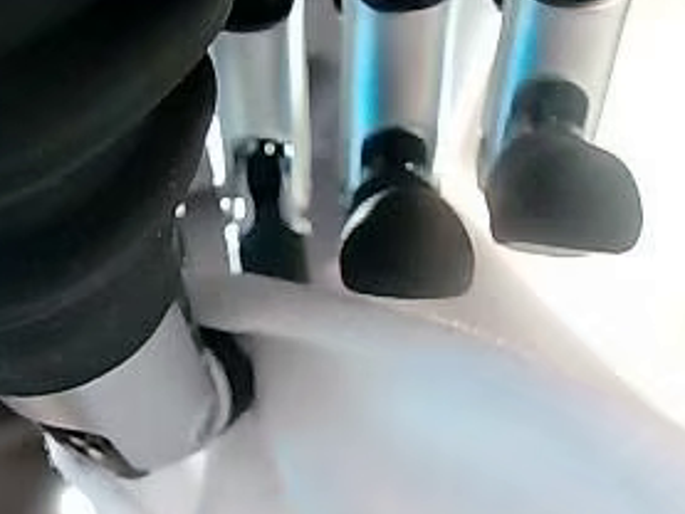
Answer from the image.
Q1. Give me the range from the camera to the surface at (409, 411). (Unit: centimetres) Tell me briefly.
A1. 12.8 centimetres or so.

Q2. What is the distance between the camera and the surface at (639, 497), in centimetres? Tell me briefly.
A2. Looks like 12.1 centimetres.

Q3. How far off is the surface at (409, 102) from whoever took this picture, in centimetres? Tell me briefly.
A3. The surface at (409, 102) sits about 15.1 centimetres away.

